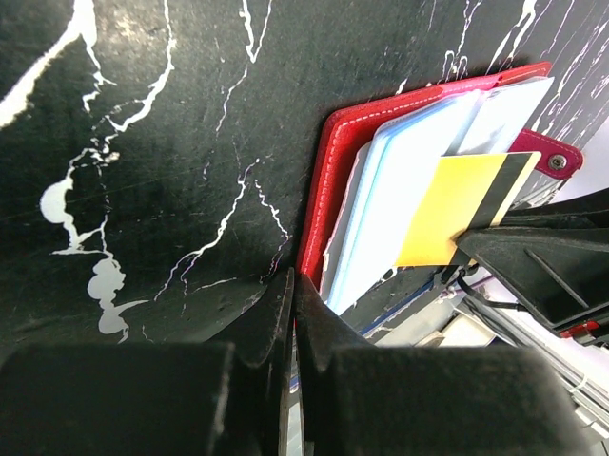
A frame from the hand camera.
### need to line the fingers up with the yellow card @ (457, 204), which way, left or right?
Easy: right.

### Report the distance the yellow card @ (457, 204) lies ahead of the fingertips along the gripper's heading. Report lengths in centimeters.
5.2 cm ahead.

